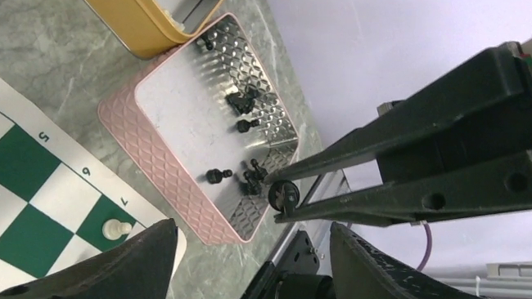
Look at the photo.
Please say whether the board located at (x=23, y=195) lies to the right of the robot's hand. No
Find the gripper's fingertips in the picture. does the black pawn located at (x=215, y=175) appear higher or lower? Higher
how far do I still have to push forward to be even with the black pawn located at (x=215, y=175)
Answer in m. 0.158 meters
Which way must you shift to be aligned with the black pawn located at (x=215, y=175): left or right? Left
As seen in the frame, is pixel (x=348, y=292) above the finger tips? No
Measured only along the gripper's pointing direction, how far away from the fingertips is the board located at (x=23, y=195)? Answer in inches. 2.3 inches
